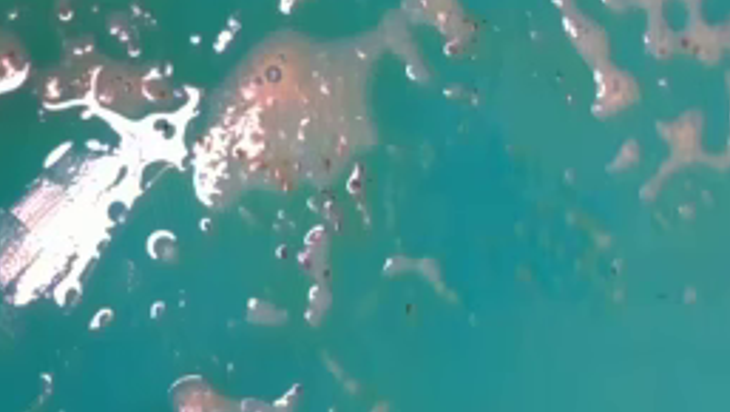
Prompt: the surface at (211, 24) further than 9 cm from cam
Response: Yes

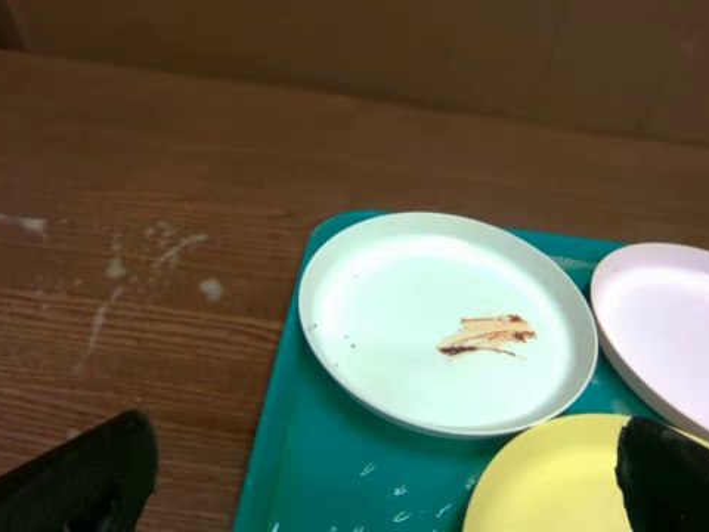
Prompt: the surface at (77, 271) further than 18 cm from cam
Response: Yes

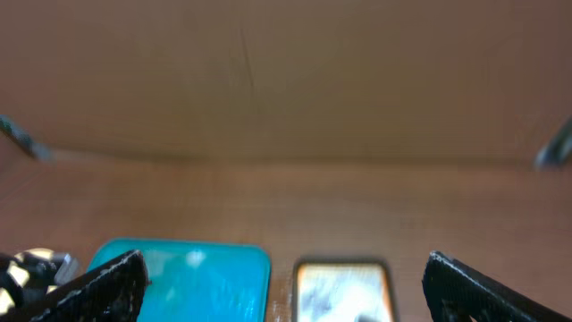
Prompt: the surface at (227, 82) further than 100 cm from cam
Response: No

